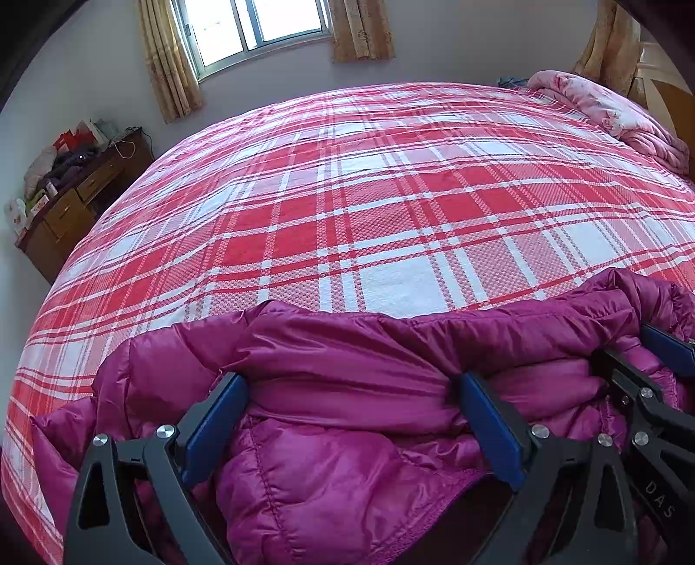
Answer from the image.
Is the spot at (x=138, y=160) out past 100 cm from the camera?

yes

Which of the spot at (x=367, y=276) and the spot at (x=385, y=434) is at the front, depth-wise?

the spot at (x=385, y=434)

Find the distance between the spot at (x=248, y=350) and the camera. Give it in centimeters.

11.1 cm

